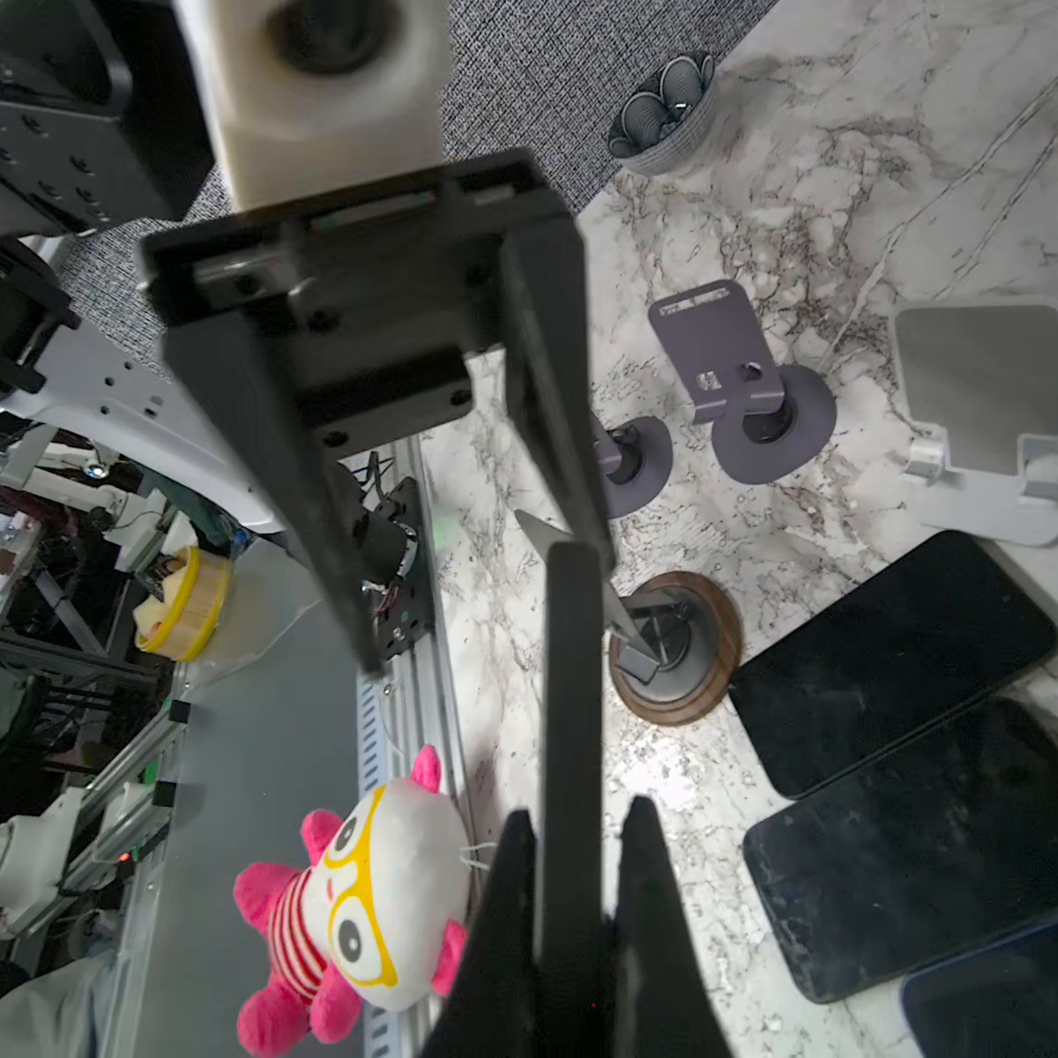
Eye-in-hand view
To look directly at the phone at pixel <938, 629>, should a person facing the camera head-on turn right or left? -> left
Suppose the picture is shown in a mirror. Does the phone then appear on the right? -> no
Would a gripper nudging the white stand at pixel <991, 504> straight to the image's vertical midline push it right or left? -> left
